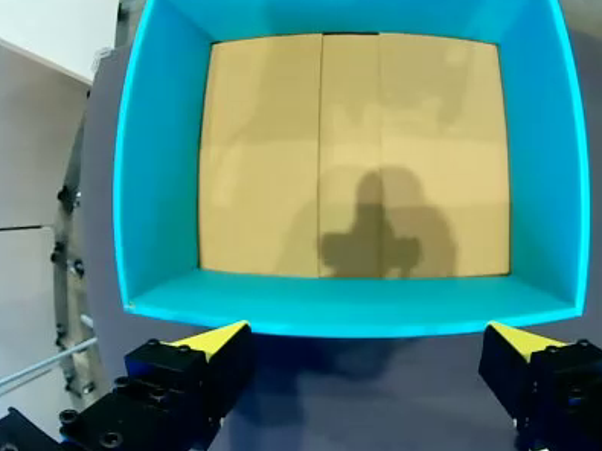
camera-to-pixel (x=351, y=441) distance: 14 inches.
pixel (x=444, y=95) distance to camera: 12 inches.
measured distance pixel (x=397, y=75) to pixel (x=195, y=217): 11 inches.
